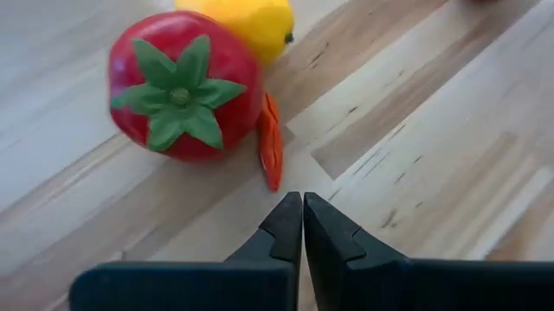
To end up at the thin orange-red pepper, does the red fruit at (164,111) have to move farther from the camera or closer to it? farther
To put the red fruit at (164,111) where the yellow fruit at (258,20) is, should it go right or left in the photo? right
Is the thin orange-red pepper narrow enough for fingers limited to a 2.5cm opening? yes
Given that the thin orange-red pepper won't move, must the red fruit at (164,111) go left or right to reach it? right
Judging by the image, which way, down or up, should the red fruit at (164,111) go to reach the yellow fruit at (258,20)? up
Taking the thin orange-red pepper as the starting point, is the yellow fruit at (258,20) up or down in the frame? up
